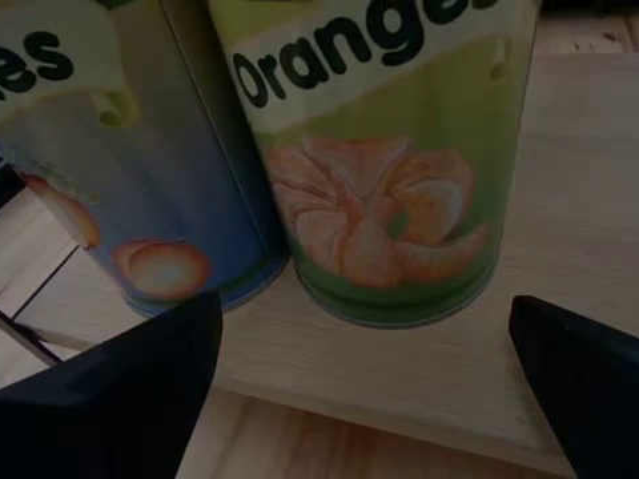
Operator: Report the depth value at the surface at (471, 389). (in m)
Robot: 0.109 m
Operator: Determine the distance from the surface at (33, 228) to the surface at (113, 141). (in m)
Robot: 0.220 m
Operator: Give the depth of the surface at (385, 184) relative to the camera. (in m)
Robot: 0.086 m
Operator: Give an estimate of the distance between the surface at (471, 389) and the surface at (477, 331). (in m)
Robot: 0.017 m
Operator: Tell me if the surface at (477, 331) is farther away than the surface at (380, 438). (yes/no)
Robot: No
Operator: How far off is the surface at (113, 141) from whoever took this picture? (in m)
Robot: 0.093 m
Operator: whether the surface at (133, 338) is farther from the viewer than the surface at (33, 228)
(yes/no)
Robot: No
